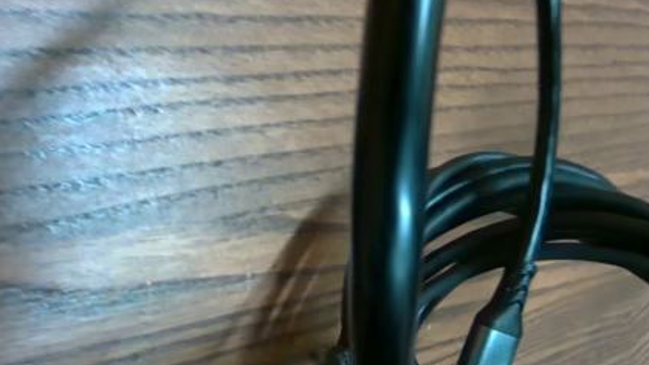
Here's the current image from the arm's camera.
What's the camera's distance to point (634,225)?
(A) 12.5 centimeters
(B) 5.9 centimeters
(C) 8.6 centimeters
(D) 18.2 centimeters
(A)
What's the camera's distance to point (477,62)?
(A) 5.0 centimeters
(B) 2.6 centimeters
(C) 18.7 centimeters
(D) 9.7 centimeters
(C)
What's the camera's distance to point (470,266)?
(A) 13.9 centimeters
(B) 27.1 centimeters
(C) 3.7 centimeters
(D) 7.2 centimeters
(A)
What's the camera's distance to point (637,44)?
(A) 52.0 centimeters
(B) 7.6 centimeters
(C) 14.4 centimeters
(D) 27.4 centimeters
(D)
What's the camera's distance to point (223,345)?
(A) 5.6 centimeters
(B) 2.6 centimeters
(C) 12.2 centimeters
(C)
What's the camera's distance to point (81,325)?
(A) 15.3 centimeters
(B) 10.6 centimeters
(B)
